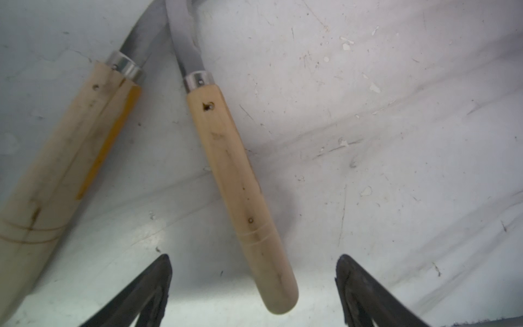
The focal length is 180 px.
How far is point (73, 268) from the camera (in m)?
0.104
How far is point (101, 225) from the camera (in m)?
0.106
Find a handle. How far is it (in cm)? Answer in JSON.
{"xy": [253, 224], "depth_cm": 10.1}
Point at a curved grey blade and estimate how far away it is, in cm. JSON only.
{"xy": [148, 35], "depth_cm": 10.1}
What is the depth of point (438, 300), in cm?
15.8
